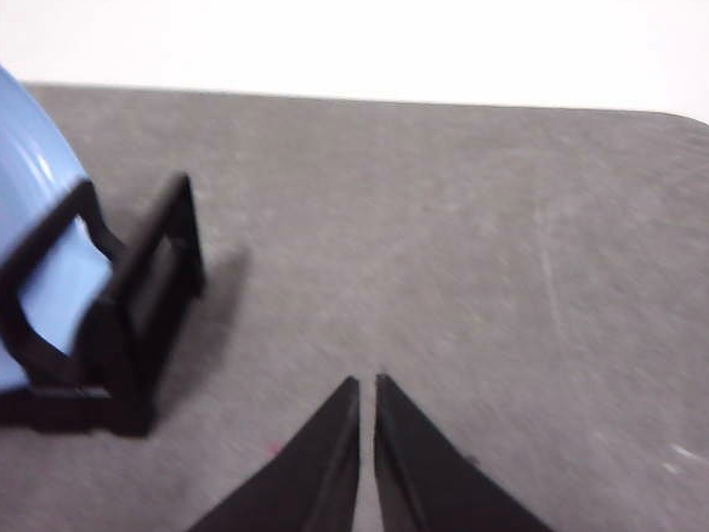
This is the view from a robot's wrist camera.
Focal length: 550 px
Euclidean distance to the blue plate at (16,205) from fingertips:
274 millimetres.
